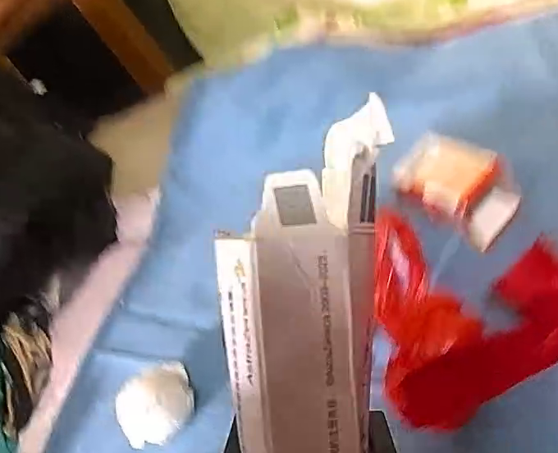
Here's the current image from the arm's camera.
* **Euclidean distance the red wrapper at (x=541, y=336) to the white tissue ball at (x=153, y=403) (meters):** 0.268
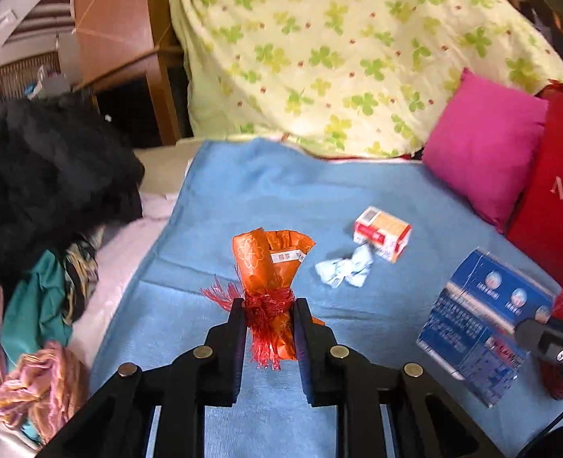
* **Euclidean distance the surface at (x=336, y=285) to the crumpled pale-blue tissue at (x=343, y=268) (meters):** 0.026
